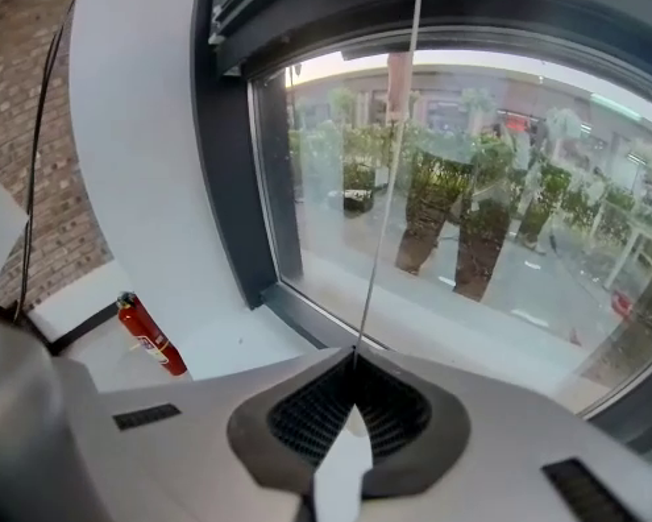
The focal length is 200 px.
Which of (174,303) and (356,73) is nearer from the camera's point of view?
(356,73)

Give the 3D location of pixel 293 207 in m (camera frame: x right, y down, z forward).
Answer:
(-0.082, -0.129, 0.477)

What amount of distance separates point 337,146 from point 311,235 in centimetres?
22.0

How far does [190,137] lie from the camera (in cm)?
34.4

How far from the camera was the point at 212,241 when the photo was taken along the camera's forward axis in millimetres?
481

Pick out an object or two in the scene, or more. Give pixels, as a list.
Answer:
- thin pull cord (393, 173)

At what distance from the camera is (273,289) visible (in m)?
0.617

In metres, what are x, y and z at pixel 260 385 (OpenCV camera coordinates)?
(-0.026, 0.048, 0.070)

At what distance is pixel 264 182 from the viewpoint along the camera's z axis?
471mm

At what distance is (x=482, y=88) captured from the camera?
0.136m

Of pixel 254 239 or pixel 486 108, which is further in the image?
pixel 254 239

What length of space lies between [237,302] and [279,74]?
1.947ft

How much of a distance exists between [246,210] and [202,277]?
8.45 inches

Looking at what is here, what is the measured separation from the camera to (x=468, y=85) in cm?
14.5

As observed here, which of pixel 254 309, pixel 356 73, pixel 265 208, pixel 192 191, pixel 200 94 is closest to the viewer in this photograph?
pixel 356 73

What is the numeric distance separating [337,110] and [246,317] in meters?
0.592

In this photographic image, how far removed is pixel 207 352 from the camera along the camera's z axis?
517mm

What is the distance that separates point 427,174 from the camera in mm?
244
